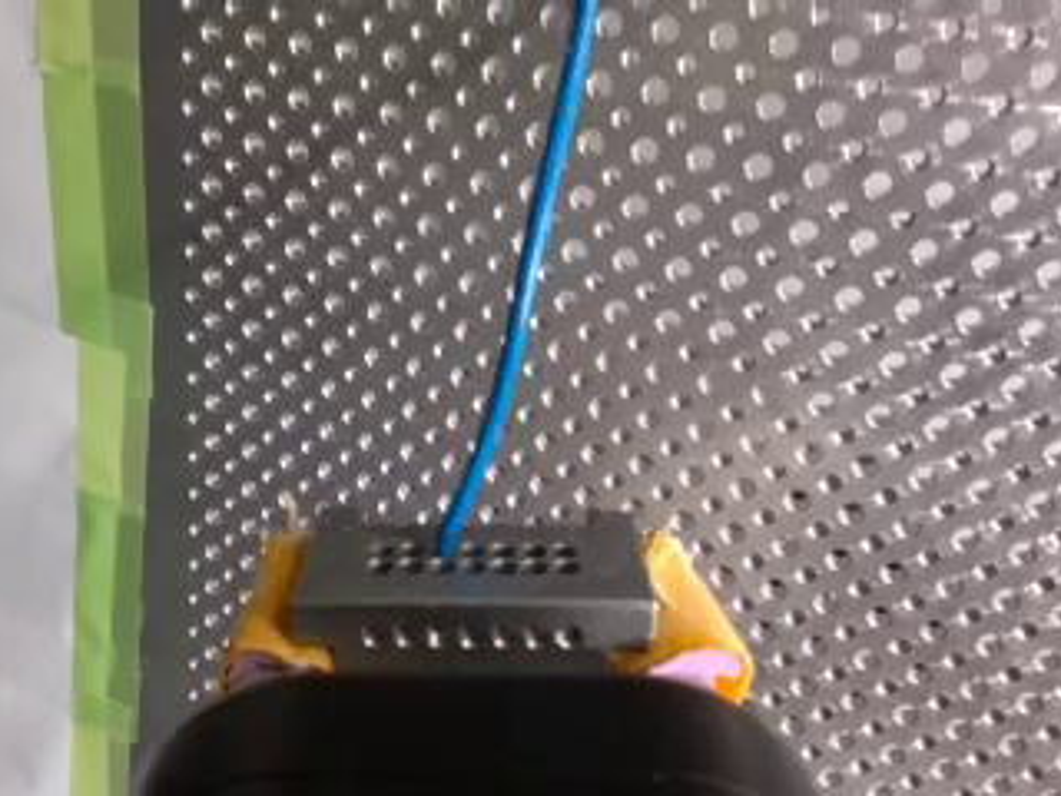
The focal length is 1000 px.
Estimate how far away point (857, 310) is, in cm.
35.6
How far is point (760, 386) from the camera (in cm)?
37.9
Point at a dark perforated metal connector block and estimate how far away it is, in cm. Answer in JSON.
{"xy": [535, 605], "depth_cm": 11.3}
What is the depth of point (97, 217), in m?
0.452
